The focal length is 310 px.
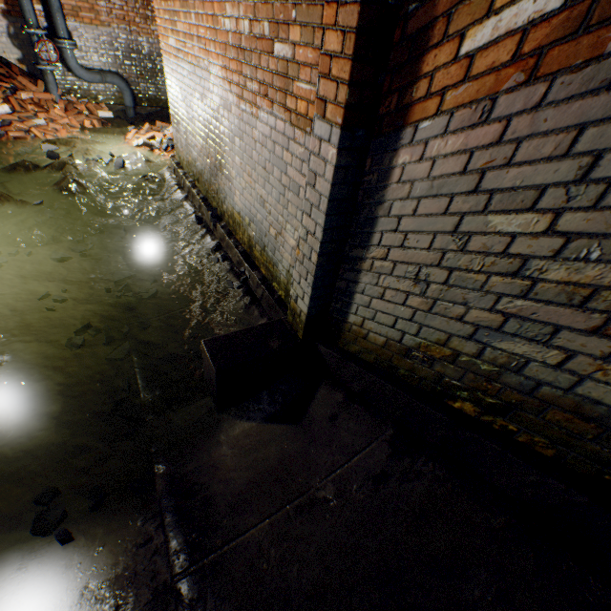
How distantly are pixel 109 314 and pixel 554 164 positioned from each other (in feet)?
13.5

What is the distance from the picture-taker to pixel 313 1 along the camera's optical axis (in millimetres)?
1712

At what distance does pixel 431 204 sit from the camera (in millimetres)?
1450

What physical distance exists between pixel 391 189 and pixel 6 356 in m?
3.83

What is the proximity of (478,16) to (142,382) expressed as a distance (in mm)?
3291

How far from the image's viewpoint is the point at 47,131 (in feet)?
21.5

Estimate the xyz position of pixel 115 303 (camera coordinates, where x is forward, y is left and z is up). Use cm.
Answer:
(377, 234, 3)

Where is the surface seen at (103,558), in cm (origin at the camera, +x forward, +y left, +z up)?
(166, 110, -138)

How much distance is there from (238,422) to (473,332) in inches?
71.3

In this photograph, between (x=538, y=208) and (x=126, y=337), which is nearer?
(x=538, y=208)

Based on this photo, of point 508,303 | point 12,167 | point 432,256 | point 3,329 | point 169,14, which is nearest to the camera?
point 508,303

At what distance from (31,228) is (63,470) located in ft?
12.1

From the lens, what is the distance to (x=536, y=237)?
3.67 ft

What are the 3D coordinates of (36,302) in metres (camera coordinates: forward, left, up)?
(3.59, 3.15, 0.04)

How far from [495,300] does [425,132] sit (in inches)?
31.9

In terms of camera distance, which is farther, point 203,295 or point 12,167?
point 12,167

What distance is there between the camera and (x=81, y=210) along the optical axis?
4.76 m

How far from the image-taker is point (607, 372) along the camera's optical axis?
1.04 metres

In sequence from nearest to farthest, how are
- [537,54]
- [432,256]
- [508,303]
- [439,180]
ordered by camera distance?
[537,54] < [508,303] < [439,180] < [432,256]

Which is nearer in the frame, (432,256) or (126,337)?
(432,256)

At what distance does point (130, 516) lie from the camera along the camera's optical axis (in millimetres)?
1896

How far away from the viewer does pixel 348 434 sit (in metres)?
1.91

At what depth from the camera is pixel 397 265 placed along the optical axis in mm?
1725
